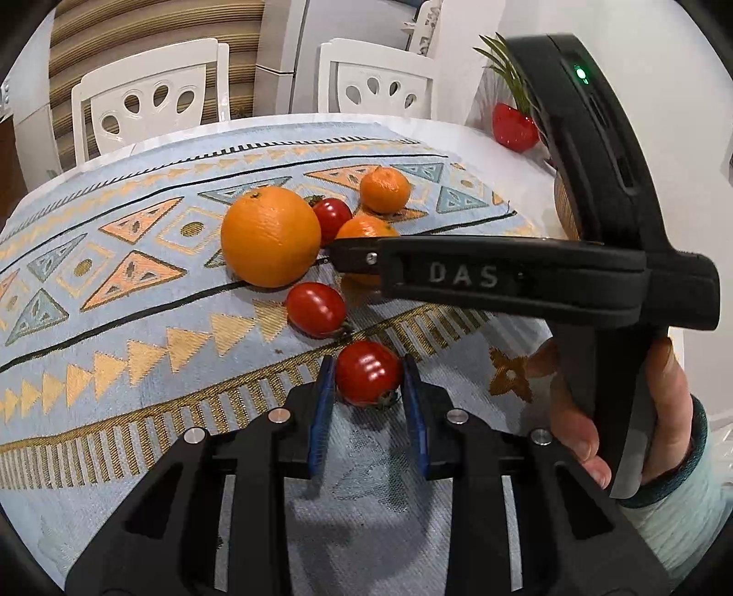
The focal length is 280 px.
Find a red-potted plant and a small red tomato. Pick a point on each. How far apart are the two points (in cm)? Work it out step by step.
Red-potted plant: at (515, 129), depth ~ 57.7 cm
Small red tomato: at (316, 309), depth ~ 13.9 cm
Gap across the image ~ 60.7 cm
Depth gap = 57.7 - 13.9 = 43.8 cm
Total distance = sqrt(gap across the image**2 + depth gap**2) = sqrt(60.7**2 + 43.8**2) = 74.9 cm
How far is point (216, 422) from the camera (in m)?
0.107
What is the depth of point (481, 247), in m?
0.070
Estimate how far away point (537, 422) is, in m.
0.136
